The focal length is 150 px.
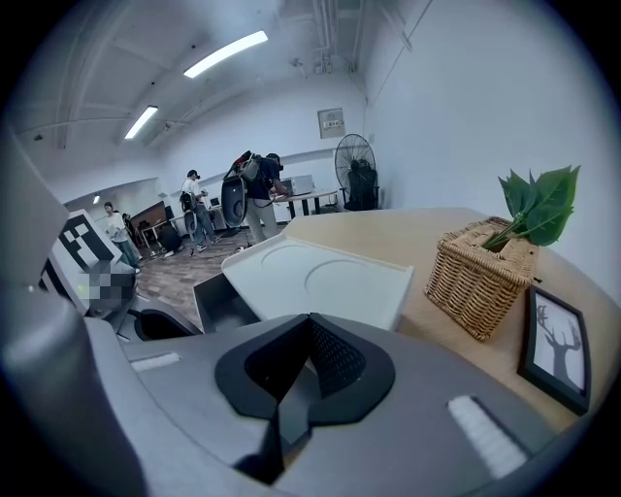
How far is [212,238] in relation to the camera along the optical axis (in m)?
2.884

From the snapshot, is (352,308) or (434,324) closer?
(352,308)

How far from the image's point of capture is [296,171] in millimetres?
2737

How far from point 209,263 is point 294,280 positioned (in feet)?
8.290

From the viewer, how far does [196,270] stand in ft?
6.350

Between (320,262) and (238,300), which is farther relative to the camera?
(238,300)

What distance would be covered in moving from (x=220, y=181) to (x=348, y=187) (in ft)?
9.538

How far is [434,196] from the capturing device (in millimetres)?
924

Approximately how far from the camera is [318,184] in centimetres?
280.2

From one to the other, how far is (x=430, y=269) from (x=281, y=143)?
3.145 metres

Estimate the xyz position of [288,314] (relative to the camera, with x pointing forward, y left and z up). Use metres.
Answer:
(0.128, 0.021, -0.066)

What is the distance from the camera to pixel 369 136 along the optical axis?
219.6 centimetres

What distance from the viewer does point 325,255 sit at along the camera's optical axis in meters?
0.213

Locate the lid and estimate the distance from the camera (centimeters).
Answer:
(311, 276), 17.6 centimeters

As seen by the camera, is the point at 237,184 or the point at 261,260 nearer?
the point at 261,260

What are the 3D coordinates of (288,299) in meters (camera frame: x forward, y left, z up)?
(0.146, 0.024, -0.058)

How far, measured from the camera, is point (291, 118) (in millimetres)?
2277

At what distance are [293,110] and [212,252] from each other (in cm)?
311.3
